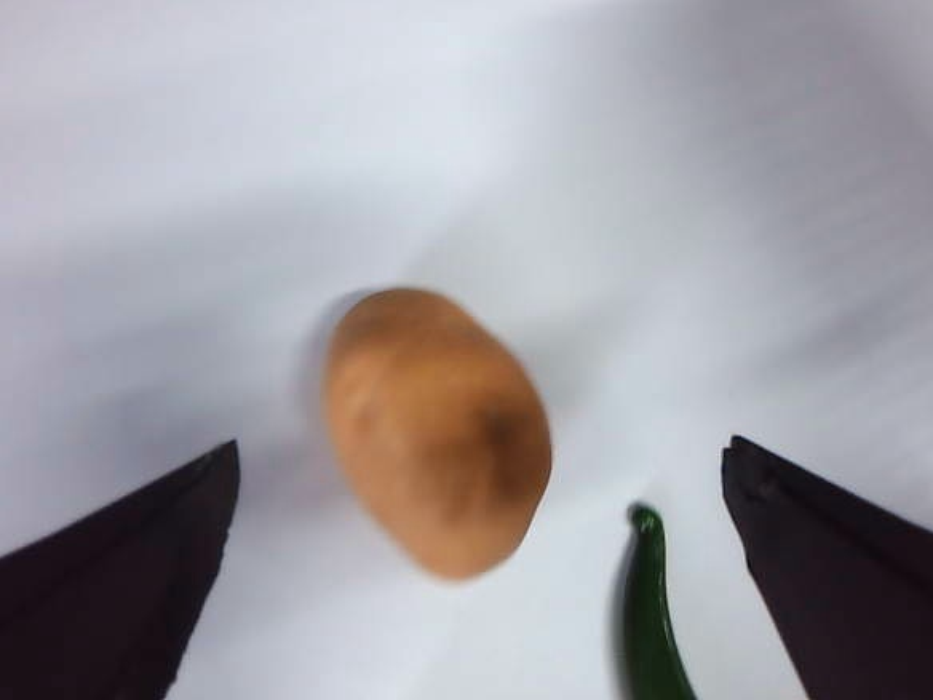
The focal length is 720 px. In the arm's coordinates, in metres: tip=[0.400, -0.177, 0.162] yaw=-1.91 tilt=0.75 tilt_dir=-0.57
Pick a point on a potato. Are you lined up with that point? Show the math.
Potato: at (438, 430)
Going straight down, the gripper lands at: (431, 509)
Offset right in the image: about 0.000 m
Offset up in the image: about 0.021 m
Image right, in the arm's axes = (cos(yaw), sin(yaw)) = (cos(-1.91), sin(-1.91)) = (-0.333, -0.943)
Image up, in the arm's axes = (-sin(yaw), cos(yaw)) = (0.943, -0.333)
Move = offset right * image right + offset up * image up = 0.000 * (-0.333, -0.943) + 0.021 * (0.943, -0.333) = (0.020, -0.007) m
Target = tip + move = (0.400, -0.177) + (0.020, -0.007) = (0.420, -0.184) m
Length of the move = sqrt(0.020^2 + (-0.007)^2) = 0.021 m
Lined up (within 0.02 m)? 0.021 >= 0.02, so no
